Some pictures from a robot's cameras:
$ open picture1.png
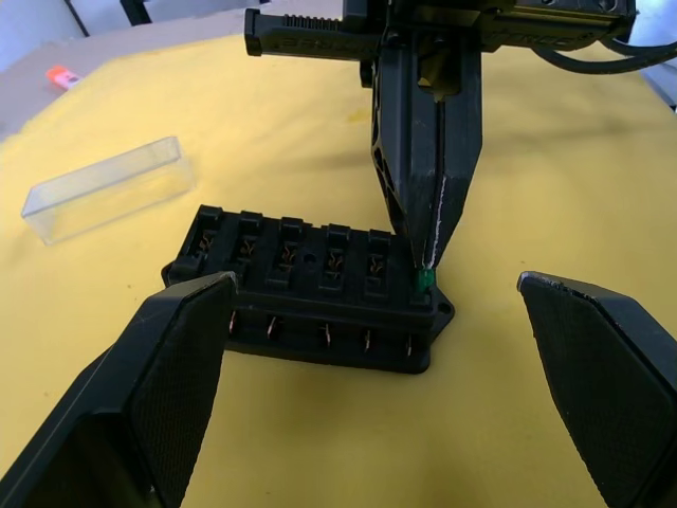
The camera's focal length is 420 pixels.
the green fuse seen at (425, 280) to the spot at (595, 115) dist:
157 millimeters.
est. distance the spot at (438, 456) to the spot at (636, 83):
234 millimeters.
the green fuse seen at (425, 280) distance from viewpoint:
133 millimeters.
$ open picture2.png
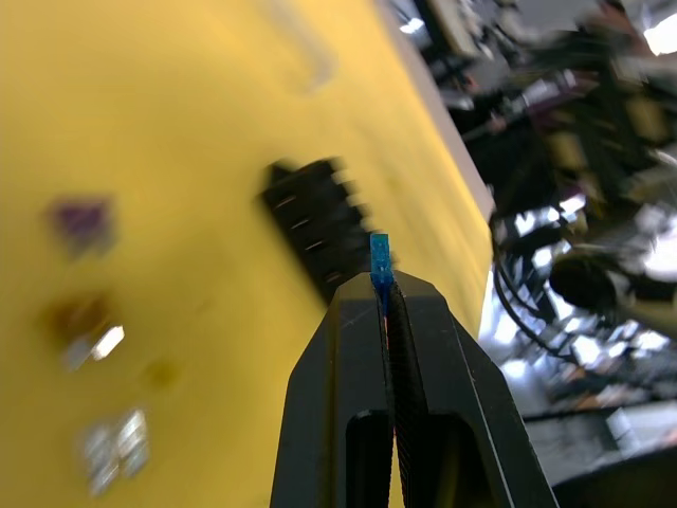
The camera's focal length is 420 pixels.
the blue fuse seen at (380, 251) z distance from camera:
102 millimeters.
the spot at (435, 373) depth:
63 millimeters.
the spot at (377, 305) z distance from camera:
76 millimeters.
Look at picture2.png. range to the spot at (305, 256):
219 millimeters.
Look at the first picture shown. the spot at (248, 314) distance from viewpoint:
142 millimeters.
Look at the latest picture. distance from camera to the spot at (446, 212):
452 millimeters.
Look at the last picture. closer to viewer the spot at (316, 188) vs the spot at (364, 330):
The spot at (364, 330).
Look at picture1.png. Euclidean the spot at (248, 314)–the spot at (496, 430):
85 millimeters.
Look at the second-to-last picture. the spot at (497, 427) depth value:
115 millimeters.
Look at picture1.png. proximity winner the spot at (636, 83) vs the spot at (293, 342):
The spot at (293, 342).
